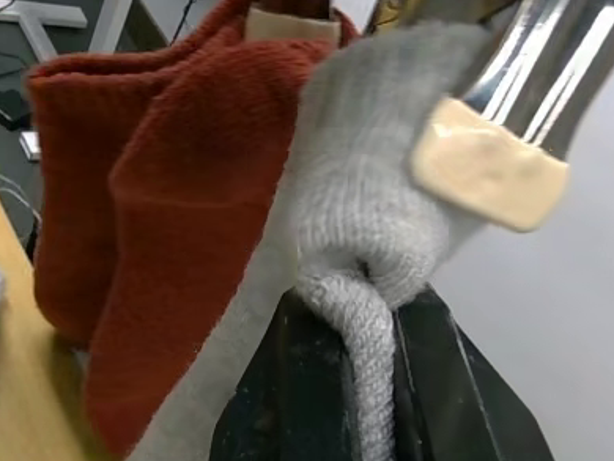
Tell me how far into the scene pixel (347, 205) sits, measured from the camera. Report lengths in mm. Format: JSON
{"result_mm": 74}
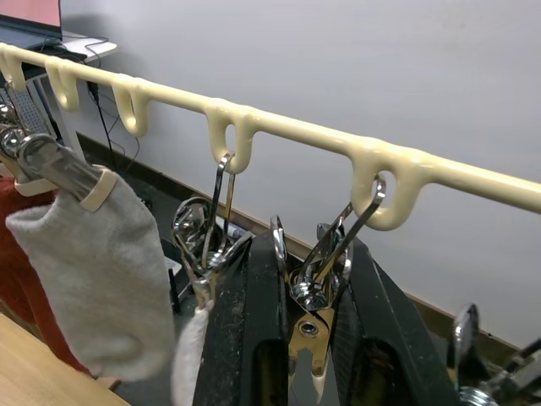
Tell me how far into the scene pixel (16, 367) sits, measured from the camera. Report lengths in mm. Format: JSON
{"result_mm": 272}
